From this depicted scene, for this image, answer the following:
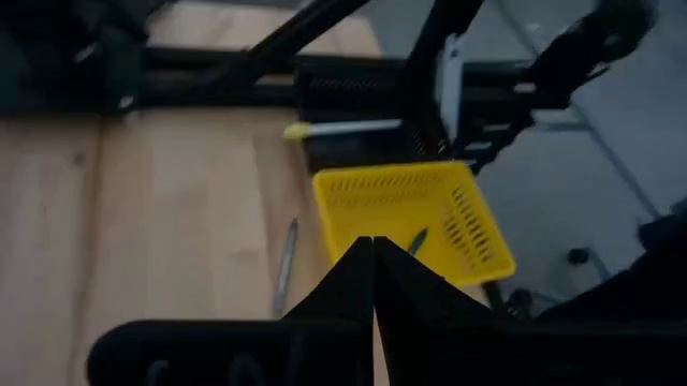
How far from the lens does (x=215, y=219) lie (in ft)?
1.000

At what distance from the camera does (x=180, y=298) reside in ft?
0.868

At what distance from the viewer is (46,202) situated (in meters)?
0.276

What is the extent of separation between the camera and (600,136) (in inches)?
79.42

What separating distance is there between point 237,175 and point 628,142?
2507 millimetres

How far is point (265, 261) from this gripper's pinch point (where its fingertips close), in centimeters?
20.6

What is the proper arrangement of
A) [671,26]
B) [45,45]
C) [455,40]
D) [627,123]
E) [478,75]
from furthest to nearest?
1. [671,26]
2. [627,123]
3. [478,75]
4. [455,40]
5. [45,45]

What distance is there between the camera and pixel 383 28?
193.1 cm

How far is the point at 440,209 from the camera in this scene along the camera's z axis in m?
0.357

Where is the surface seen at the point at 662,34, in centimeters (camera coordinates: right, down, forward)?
(283.9, -144.6, 308.7)

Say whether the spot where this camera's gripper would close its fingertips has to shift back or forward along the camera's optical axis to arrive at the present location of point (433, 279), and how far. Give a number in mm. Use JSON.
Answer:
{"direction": "back", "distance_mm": 34}

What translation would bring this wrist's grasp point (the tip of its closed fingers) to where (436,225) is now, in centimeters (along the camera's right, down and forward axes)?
(8.3, 1.1, 24.8)

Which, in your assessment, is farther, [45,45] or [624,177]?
[624,177]

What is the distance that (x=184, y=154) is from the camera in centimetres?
33.0

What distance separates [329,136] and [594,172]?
198.8 centimetres

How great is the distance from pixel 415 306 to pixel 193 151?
321 mm

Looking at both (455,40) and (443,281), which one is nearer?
(443,281)

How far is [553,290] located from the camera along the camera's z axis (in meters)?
1.369

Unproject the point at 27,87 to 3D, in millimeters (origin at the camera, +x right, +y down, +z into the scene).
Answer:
(-270, -93, 292)

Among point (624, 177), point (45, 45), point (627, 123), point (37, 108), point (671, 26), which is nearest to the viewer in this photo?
point (45, 45)

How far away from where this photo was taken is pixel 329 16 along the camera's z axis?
1.020 feet

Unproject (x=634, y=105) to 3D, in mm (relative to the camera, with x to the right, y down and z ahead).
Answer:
(1941, -609, 2307)

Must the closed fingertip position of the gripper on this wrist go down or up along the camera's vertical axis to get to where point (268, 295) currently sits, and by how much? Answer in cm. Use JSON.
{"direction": "down", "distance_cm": 6.2}

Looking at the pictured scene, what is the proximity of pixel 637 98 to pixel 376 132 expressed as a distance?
9.396ft

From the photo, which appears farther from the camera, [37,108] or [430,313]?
[37,108]

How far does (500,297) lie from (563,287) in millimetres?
1298

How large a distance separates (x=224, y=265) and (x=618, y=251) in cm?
186.9
